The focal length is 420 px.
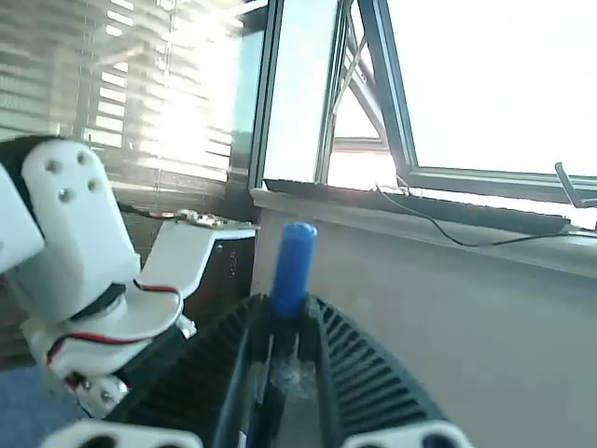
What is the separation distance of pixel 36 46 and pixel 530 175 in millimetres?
789

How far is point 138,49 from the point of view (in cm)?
62.2

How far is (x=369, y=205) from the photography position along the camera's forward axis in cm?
53.6

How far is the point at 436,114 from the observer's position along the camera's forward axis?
850mm

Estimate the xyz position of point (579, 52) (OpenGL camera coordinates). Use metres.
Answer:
(0.414, 0.264, -0.645)

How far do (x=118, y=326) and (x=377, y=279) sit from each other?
431 mm

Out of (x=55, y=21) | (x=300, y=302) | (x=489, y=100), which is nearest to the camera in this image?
(x=300, y=302)

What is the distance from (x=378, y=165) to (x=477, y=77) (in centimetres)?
31.5

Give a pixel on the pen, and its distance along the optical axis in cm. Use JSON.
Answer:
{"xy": [291, 266], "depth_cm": 12.1}

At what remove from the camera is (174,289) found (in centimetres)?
19.3

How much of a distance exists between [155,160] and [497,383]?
554 millimetres

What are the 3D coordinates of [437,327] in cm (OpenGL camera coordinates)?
(15.3, -12.4, -50.8)

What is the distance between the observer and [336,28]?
2.562 feet

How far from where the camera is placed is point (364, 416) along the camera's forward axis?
0.268 feet

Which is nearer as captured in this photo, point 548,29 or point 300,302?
point 300,302

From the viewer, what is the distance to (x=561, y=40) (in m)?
0.656

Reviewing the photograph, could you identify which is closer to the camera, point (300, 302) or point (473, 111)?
point (300, 302)

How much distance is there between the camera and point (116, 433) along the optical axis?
0.228ft
